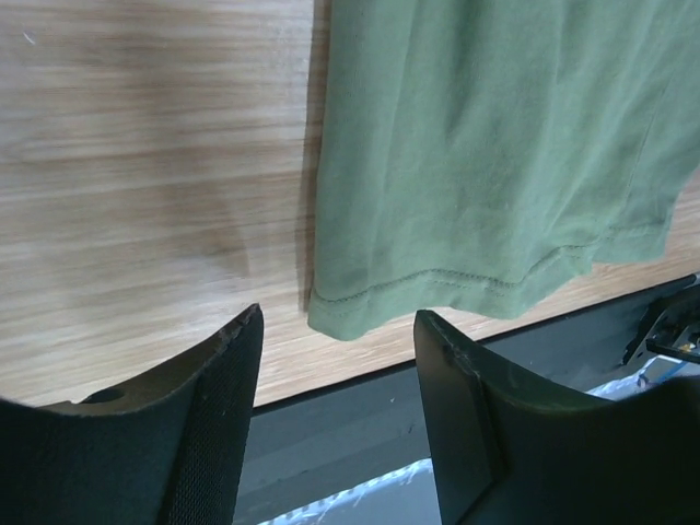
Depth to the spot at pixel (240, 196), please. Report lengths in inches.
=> 5.4 inches
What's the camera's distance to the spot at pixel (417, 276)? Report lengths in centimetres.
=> 17.9 centimetres
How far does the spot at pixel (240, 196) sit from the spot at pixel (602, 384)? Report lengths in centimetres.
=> 36.9 centimetres
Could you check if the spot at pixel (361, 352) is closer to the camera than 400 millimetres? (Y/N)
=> Y
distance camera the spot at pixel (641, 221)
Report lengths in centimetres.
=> 22.2 centimetres
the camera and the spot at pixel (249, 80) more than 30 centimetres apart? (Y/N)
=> N
